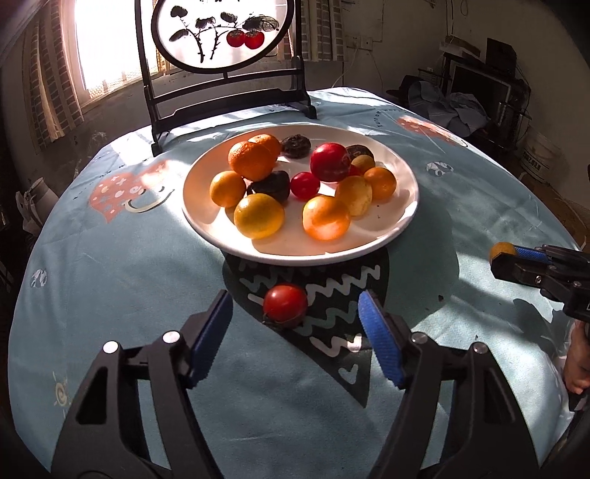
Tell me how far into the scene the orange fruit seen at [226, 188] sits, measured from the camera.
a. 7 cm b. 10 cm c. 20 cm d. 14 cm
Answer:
c. 20 cm
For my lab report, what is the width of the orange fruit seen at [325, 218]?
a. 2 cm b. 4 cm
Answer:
b. 4 cm
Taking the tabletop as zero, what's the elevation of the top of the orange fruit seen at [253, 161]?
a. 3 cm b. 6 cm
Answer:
b. 6 cm
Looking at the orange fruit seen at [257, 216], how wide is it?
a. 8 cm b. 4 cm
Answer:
b. 4 cm
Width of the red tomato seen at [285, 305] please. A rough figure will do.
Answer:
3 cm
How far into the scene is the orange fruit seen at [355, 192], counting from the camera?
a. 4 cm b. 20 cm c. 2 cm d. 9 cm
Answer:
b. 20 cm
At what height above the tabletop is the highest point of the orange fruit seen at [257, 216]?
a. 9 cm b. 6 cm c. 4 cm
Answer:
c. 4 cm
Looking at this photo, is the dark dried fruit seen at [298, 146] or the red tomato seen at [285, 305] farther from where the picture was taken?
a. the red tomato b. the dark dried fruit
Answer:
b. the dark dried fruit
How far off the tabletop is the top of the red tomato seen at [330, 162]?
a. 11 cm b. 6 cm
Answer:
b. 6 cm
